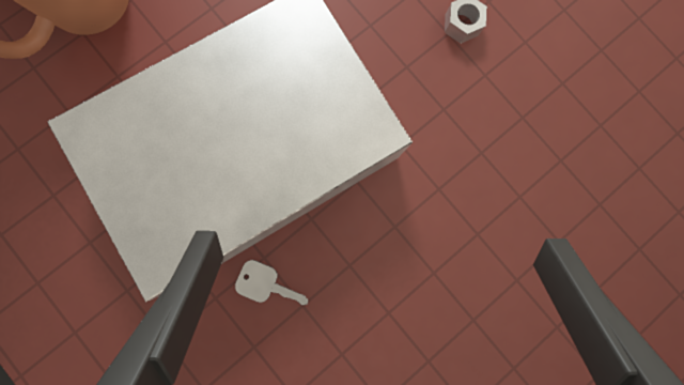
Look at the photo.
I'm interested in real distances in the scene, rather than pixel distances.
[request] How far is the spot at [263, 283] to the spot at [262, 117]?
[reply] 110 mm
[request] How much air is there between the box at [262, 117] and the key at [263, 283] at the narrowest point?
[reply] 8 mm
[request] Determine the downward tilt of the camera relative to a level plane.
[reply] 84°
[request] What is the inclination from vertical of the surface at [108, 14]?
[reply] 8°
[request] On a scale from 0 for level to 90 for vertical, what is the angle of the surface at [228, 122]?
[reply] 0°
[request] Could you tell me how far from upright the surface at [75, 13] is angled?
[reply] 5°
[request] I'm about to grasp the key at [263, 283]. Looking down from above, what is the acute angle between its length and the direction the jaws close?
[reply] 22°
